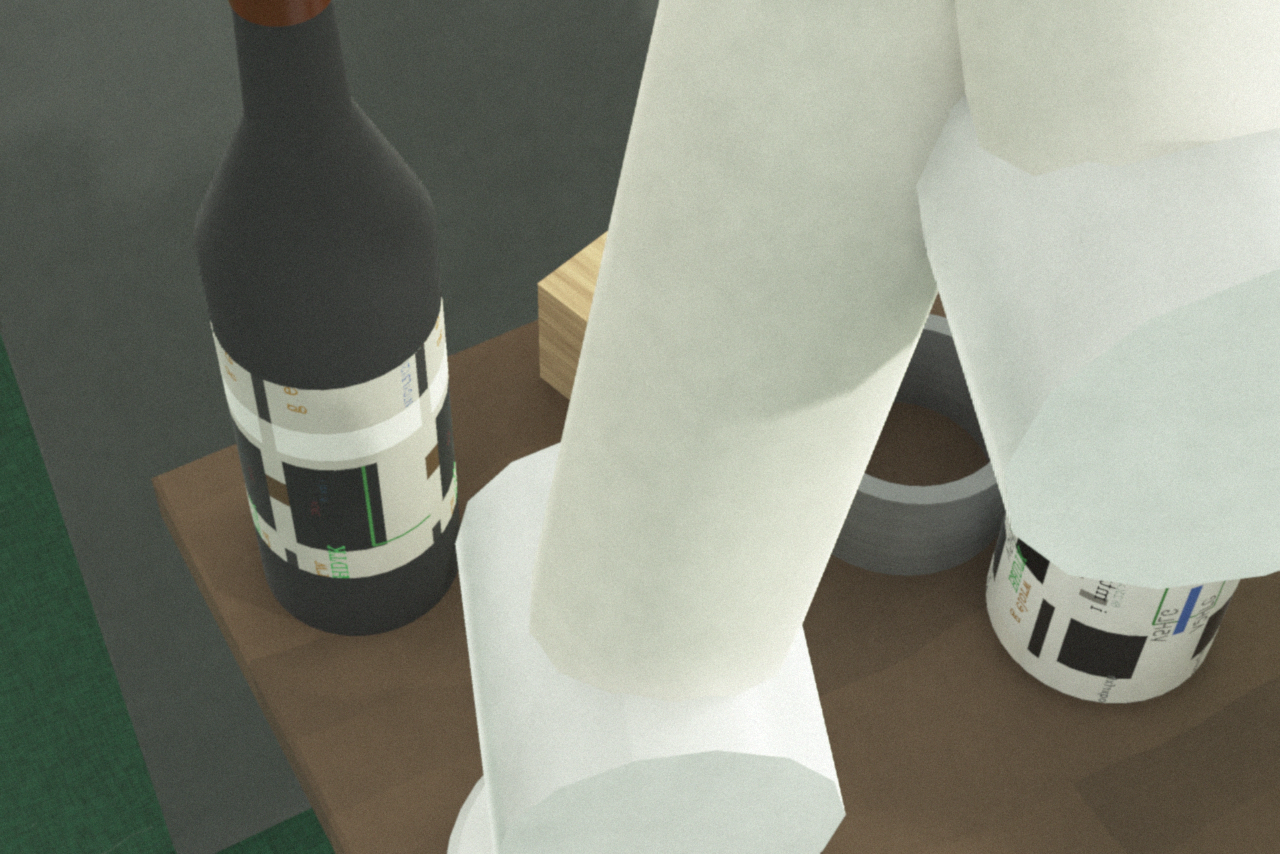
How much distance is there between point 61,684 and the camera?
172.0 cm

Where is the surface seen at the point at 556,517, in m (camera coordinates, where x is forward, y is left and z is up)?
(0.546, 0.021, -0.023)

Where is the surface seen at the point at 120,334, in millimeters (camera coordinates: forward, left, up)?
(1169, 278, 50)

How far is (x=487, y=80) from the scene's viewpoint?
116.9 centimetres

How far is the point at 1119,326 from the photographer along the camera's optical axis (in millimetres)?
355

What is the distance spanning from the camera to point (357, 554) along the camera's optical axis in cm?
77.2

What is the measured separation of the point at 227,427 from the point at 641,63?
0.320 m

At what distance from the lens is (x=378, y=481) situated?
0.741 metres

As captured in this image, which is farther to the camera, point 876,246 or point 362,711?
point 362,711

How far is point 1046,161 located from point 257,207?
0.331 m

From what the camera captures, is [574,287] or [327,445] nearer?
[327,445]

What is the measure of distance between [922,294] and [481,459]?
0.428 meters

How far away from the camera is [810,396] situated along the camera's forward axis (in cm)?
46.6

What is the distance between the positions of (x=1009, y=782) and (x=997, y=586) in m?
0.072

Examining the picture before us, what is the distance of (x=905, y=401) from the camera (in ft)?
2.905

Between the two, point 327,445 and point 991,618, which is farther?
point 991,618

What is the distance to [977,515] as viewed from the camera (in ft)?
2.676

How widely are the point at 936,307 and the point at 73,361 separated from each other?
494 millimetres

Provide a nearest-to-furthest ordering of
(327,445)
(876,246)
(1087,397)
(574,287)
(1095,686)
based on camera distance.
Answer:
(1087,397) < (876,246) < (327,445) < (1095,686) < (574,287)

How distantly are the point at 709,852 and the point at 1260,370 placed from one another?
28.1 cm

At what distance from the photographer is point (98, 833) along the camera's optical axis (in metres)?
1.644

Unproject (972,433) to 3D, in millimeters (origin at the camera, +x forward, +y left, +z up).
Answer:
(875, -133, -3)

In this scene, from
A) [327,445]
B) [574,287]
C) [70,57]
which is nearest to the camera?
[327,445]
